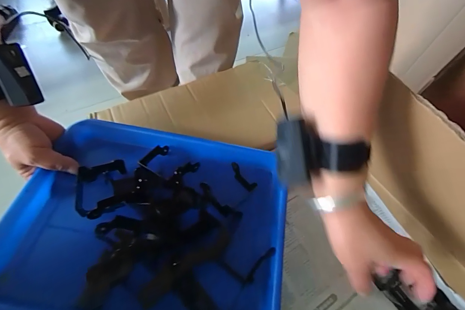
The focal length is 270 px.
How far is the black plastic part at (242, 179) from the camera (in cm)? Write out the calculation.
Edge pixels: (231, 163), (255, 188)
Real size ≈ 5.0 cm
Apparent size = √((255 - 231)² + (188 - 163)²) = 35 px
Distance = focal length · real size / apparent size = 270 · 5.0 / 35 = 38.6 cm
